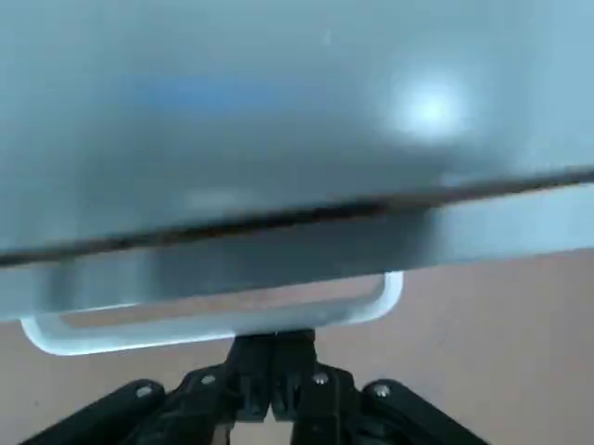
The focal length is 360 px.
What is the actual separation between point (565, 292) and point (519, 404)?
0.143 m

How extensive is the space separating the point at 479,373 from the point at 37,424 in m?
0.572

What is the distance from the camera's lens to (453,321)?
1.337 ft

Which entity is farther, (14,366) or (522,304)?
(14,366)

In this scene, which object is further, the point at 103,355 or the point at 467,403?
the point at 103,355

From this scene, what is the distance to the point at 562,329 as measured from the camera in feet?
1.305

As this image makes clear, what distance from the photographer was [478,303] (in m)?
0.402

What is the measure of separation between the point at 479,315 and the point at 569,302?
0.097m

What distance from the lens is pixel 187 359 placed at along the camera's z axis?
0.444m

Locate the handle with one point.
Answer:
(213, 321)

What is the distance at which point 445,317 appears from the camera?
408 millimetres

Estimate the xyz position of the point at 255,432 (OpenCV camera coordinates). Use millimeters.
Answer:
(-56, 261, 451)

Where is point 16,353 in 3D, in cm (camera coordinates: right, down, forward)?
(-37.1, 16.7, 46.5)

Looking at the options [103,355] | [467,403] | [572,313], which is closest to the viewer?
[572,313]

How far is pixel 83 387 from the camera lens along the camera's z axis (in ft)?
1.523

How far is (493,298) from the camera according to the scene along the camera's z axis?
0.400 m

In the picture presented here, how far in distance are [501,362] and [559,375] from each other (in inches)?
2.57

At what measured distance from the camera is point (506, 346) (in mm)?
406
